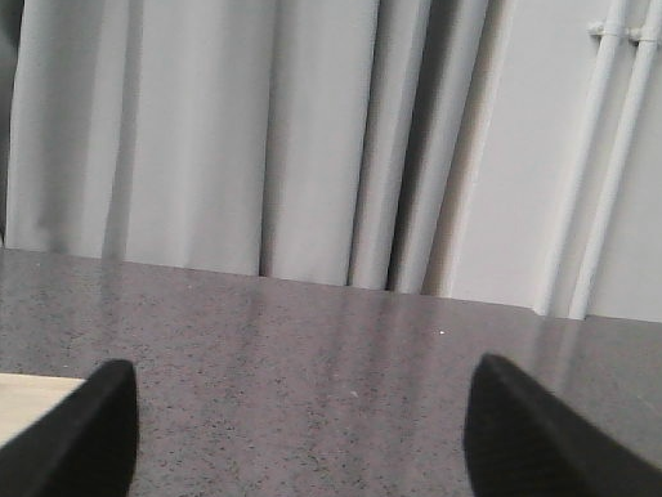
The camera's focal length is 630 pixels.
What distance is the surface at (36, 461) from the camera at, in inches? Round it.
3 in
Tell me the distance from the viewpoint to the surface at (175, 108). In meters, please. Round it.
0.73 m
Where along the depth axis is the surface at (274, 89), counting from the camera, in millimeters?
740 mm
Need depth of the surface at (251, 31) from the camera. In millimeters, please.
699 mm
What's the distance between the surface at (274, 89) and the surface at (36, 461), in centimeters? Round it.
70 cm
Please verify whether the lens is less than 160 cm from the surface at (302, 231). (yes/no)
yes
